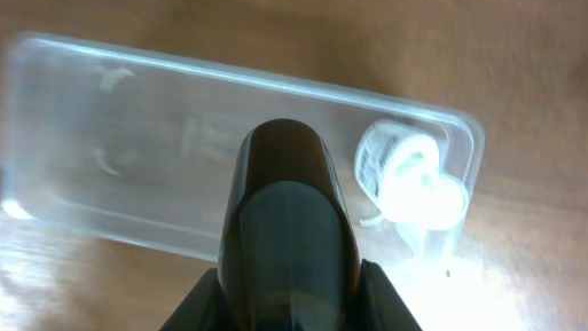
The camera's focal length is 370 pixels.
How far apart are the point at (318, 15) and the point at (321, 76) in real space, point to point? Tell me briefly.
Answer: 5.3 cm or so.
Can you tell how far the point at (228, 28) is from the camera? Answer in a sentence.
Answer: That's 32.6 cm.
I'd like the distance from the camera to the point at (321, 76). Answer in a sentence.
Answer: The camera is 33.4 cm from the point at (321, 76).
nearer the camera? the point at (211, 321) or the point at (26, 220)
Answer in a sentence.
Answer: I'd say the point at (211, 321).
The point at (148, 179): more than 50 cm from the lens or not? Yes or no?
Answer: No.
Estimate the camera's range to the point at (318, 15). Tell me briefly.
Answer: Maybe 32.3 cm.
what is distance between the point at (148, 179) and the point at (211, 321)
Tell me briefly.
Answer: About 31.2 cm apart.
